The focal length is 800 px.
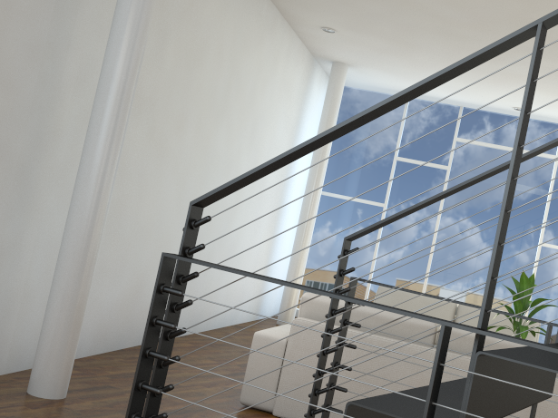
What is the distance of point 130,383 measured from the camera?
3.68 metres

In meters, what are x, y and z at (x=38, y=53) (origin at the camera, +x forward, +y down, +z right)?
(3.16, -0.60, -0.92)

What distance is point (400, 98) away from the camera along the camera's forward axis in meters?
1.70

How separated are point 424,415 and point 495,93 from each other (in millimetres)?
5924

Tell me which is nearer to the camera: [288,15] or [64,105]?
[64,105]

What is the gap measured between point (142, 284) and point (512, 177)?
10.8ft

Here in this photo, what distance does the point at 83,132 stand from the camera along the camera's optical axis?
3.61 metres

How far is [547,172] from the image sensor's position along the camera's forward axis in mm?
7691

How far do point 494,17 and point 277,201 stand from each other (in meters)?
2.71

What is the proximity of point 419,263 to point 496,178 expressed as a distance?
114 centimetres

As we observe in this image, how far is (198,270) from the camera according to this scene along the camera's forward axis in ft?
17.8

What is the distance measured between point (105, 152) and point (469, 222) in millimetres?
5313

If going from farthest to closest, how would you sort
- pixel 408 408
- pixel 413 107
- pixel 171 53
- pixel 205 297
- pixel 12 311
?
pixel 413 107, pixel 205 297, pixel 171 53, pixel 12 311, pixel 408 408

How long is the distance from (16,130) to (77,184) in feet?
0.99

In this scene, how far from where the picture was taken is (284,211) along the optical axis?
24.0 ft

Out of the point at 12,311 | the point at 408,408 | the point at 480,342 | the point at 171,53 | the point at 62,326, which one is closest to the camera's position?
the point at 480,342

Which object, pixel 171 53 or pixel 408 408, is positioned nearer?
pixel 408 408

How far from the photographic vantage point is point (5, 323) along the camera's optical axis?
3337mm

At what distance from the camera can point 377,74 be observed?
289 inches

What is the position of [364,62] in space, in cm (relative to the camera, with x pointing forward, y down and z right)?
(696, -128, 74)

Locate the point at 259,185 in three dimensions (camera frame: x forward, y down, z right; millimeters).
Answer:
(6402, -187, -148)

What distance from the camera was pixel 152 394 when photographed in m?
1.92
